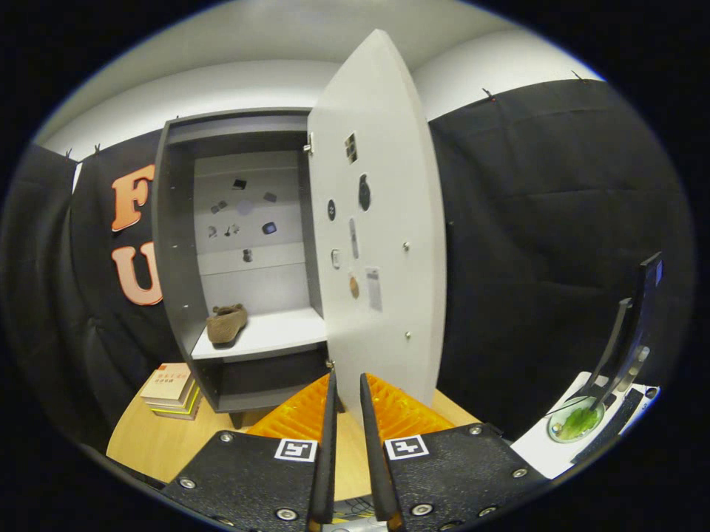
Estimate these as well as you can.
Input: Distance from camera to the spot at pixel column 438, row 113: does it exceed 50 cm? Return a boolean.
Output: true
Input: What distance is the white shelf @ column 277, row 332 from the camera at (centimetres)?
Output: 54.6 cm
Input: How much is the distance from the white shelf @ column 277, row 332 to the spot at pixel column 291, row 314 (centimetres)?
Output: 14.3 cm
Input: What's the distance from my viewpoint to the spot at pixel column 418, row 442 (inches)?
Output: 2.3 in
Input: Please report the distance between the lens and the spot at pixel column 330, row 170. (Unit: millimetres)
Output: 363 mm
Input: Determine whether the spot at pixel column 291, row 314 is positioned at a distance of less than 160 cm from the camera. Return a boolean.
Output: true
